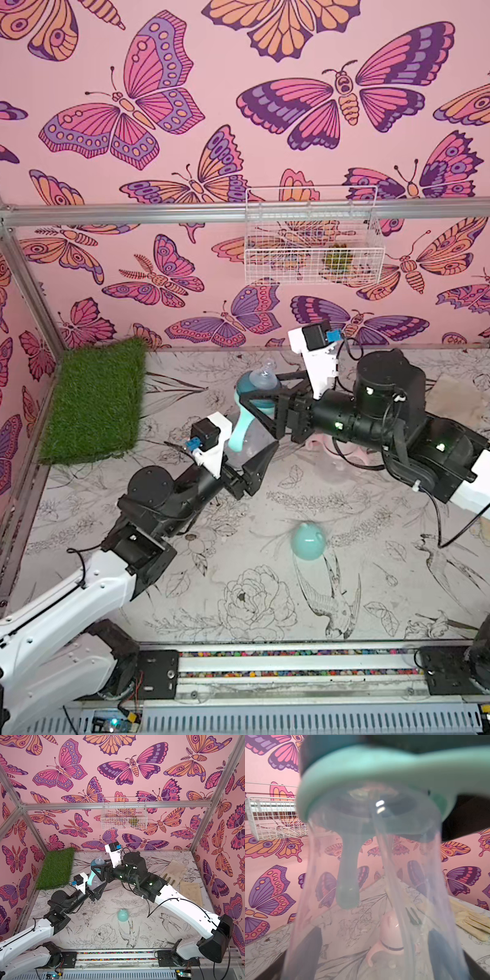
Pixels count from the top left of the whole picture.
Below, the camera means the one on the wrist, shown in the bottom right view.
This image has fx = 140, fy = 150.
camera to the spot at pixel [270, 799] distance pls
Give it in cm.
Its depth is about 45.9 cm.
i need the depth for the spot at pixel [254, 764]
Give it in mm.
It's about 420 mm away.
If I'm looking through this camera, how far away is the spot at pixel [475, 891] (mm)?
Estimated at 611 mm.
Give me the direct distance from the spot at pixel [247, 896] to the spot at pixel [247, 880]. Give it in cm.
Around 4.9 cm, point to point.
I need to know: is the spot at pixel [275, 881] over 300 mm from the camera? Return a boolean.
True
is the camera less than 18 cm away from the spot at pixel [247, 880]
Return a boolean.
False
